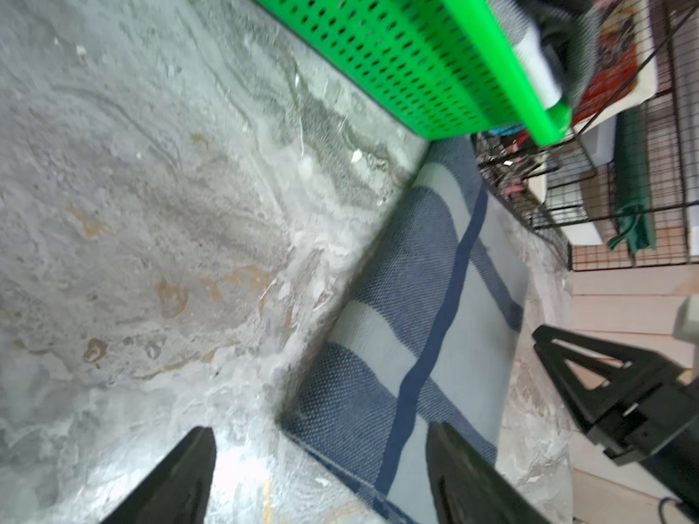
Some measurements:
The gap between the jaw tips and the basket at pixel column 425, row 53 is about 0.193 m.
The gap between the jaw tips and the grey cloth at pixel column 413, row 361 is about 0.137 m.
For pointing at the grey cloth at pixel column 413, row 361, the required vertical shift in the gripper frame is down.
